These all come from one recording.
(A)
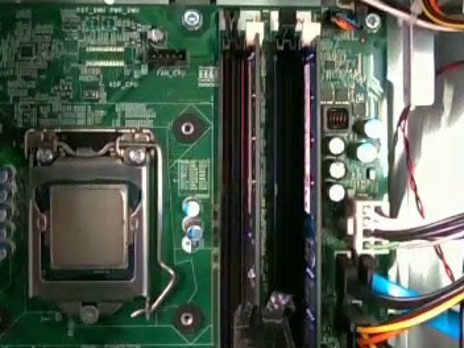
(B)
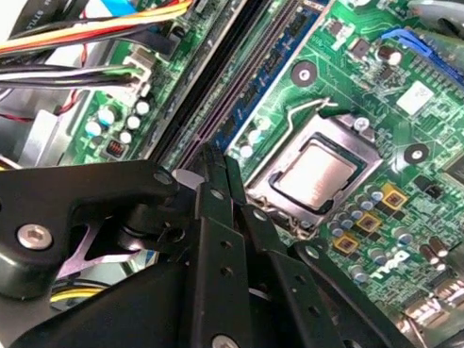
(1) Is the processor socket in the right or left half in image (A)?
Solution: left
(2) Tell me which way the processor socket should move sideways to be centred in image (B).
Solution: left
